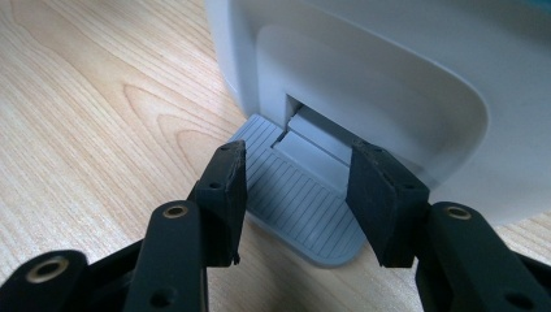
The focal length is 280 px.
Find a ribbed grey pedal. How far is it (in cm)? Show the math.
Position in the image: (296, 207)
Endpoints: (262, 227), (313, 176)
Apparent size = √((313 - 262)² + (227 - 176)²) = 72 px
Actual size ≈ 2.6 cm
Depth = focal length × actual size / apparent size = 280 × 2.6 / 72 = 10.1 cm
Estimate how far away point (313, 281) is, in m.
0.104
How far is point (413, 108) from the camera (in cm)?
6.3
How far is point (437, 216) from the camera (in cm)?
6.5
